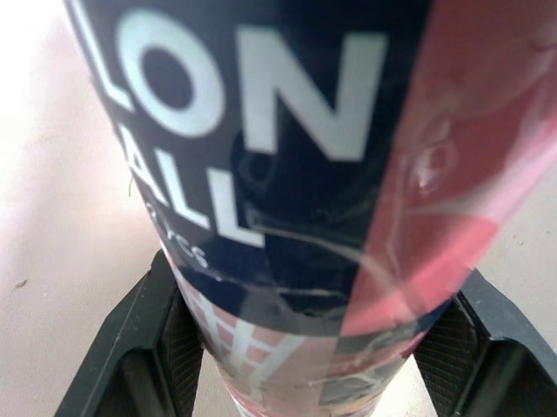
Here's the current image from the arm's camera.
depth reading for the spot at (118, 223): 12.0 centimeters.
dist the spot at (519, 47) to the spot at (19, 264): 14.4 centimeters.
estimated depth of the spot at (491, 340): 5.7 centimeters.
the spot at (480, 171) depth from viewpoint: 4.6 centimeters.
range delta the spot at (19, 264) minus the spot at (185, 372): 4.6 centimeters.
